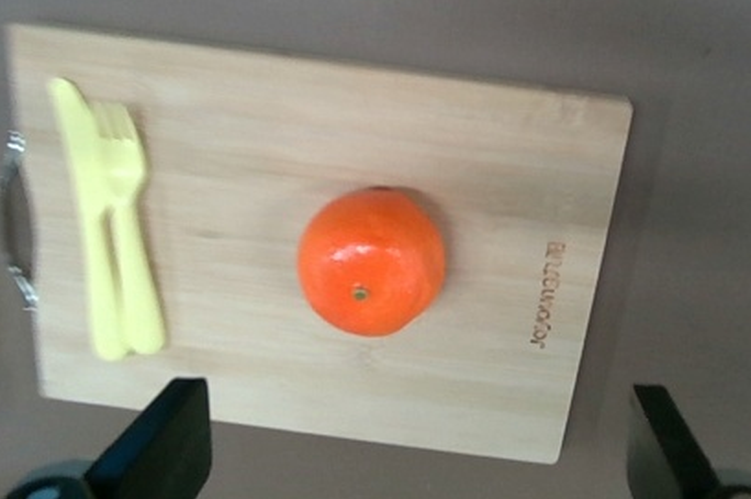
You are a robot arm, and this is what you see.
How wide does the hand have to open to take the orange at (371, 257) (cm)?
7.3 cm.
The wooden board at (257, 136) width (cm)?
32.6 cm.
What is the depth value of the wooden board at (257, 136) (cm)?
38.6 cm.
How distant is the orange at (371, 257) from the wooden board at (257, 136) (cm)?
9.7 cm.
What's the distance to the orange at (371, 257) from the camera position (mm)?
349 mm.
